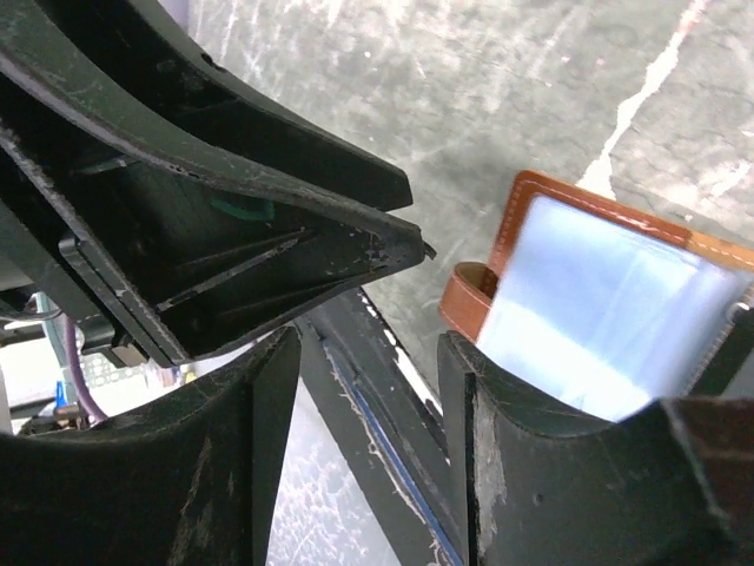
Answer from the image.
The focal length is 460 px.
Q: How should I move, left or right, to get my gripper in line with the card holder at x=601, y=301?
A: right
